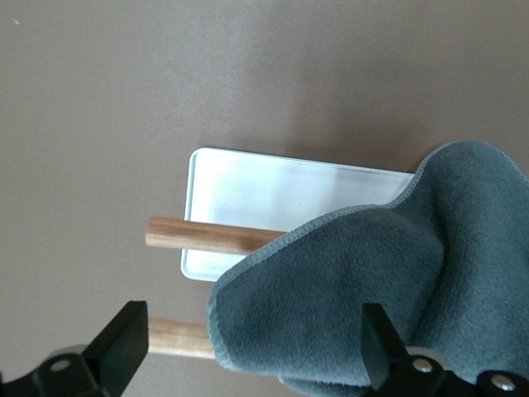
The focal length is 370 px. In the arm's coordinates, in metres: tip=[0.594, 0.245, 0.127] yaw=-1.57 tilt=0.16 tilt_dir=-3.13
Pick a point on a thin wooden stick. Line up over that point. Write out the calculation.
Thin wooden stick: at (174, 233)
Spot straight below the gripper: (256, 311)
Error right in the image ~ -0.041 m
Error up in the image ~ 0.026 m
Image right, in the arm's axes = (cos(yaw), sin(yaw)) = (cos(-1.57), sin(-1.57)) = (0.001, -1.000)
Image up, in the arm's axes = (-sin(yaw), cos(yaw)) = (1.000, 0.001)
Move = error right * image right + error up * image up = -0.041 * (0.001, -1.000) + 0.026 * (1.000, 0.001) = (0.026, 0.041) m
Goal = tip + move = (0.594, 0.245) + (0.026, 0.041) = (0.620, 0.286) m
Distance to move = sqrt(0.026**2 + 0.041**2) = 0.049 m
Lined up already (within 0.02 m)? 0.049 >= 0.02, so no
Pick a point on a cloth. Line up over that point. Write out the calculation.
Cloth: at (470, 261)
Spot straight below the gripper: (256, 311)
Error right in the image ~ 0.100 m
Error up in the image ~ 0.014 m
Image right, in the arm's axes = (cos(yaw), sin(yaw)) = (cos(-1.57), sin(-1.57)) = (0.001, -1.000)
Image up, in the arm's axes = (-sin(yaw), cos(yaw)) = (1.000, 0.001)
Move = error right * image right + error up * image up = 0.100 * (0.001, -1.000) + 0.014 * (1.000, 0.001) = (0.014, -0.100) m
Goal = tip + move = (0.594, 0.245) + (0.014, -0.100) = (0.608, 0.145) m
Distance to move = sqrt(0.014**2 + (-0.100)**2) = 0.101 m
Lined up already (within 0.02 m)? 0.101 >= 0.02, so no
